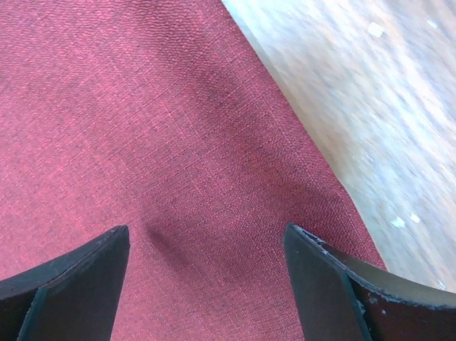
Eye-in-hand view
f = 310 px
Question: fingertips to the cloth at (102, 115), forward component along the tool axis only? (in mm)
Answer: 44 millimetres or so.

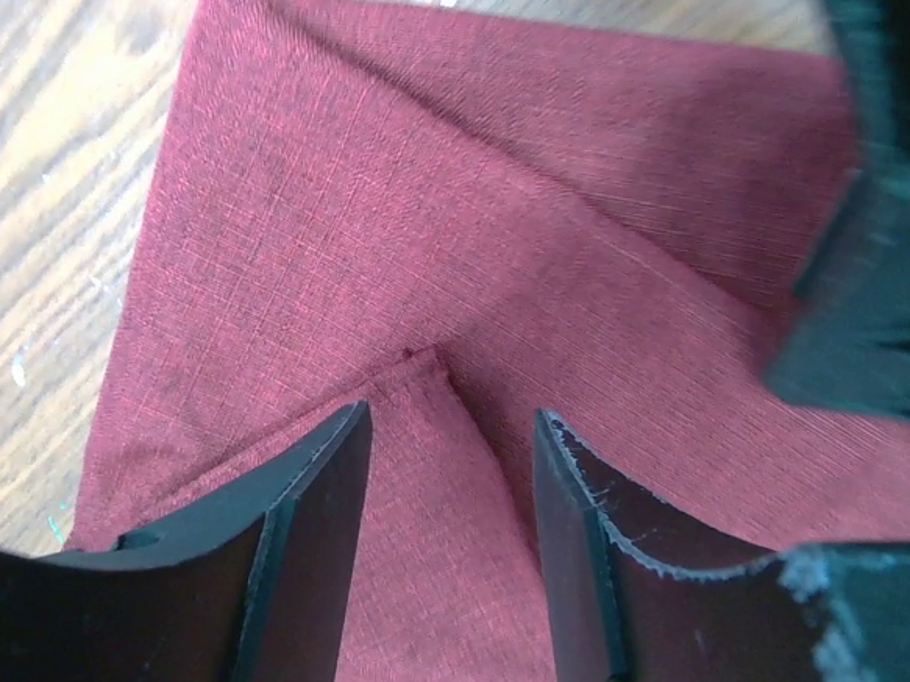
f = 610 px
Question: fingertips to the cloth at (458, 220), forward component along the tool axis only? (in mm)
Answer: 58 millimetres or so.

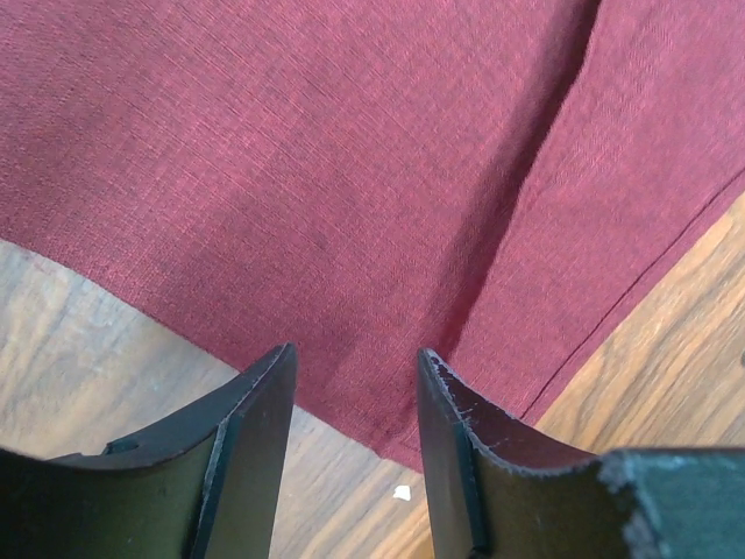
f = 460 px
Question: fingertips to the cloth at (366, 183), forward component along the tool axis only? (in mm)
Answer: 63 millimetres or so.

